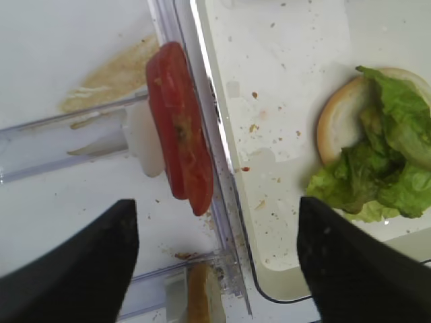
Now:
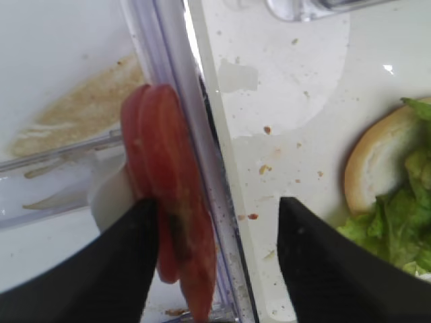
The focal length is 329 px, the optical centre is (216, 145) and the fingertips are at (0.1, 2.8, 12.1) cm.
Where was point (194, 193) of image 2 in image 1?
[195, 124]
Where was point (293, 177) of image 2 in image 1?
[276, 136]
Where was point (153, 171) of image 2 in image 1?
[166, 94]
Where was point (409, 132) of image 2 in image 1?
[363, 94]
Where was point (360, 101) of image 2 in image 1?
[325, 72]
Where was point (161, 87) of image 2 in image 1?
[175, 43]
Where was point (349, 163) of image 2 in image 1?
[319, 123]
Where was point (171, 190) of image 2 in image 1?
[177, 106]
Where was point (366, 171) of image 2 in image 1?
[332, 126]
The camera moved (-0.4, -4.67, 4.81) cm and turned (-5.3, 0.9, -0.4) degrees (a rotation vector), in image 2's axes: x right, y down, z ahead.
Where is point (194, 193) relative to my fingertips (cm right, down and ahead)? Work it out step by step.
Match in image 1: (195, 124)
Lens distortion: small
With the camera's turn undone = (195, 124) rotated by (5.3, -0.9, 0.4) degrees = (190, 93)
Shift in y = 93 - 193 = -100 px
Pixels from centre = 93 - 145 = -52 px
Depth = (focal length · move down - pixels from centre · move ahead) / shift = (329 · (-4.67) - (-52) · 4.81) / (-100) = (-1536.43 - (-250.12)) / (-100) = -1286.31 / (-100) = 12.9 cm
Right of the camera = (x - centre x) · depth / focal length = (194 - 216) · 12.9 / 329 = -0.9 cm
Down from the camera = (y - centre y) · depth / focal length = (193 - 145) · 12.9 / 329 = 1.9 cm
Offset = (right, down, depth) - fingertips = (-0.9, 1.9, 12.9) - (0.1, 2.8, 12.1) = (-1.0, -0.9, 0.8) cm
Would closing now pinch that exact spot? maybe
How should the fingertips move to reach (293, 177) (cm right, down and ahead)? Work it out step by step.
Match in image 1: (276, 136)
Lens distortion: small
With the camera's turn undone = (276, 136) rotated by (5.3, -0.9, 0.4) degrees = (271, 106)
Shift in y = 106 - 177 = -71 px
Pixels from centre = 106 - 145 = -39 px
Depth = (focal length · move down - pixels from centre · move ahead) / shift = (329 · (-4.67) - (-39) · 4.81) / (-71) = (-1536.43 - (-187.59)) / (-71) = -1348.84 / (-71) = 19.0 cm
Right of the camera = (x - centre x) · depth / focal length = (293 - 216) · 19.0 / 329 = 4.4 cm
Down from the camera = (y - centre y) · depth / focal length = (177 - 145) · 19.0 / 329 = 1.8 cm
Offset = (right, down, depth) - fingertips = (4.4, 1.8, 19.0) - (0.1, 2.8, 12.1) = (4.3, -1.0, 6.9) cm
Would closing now pinch that exact spot? no
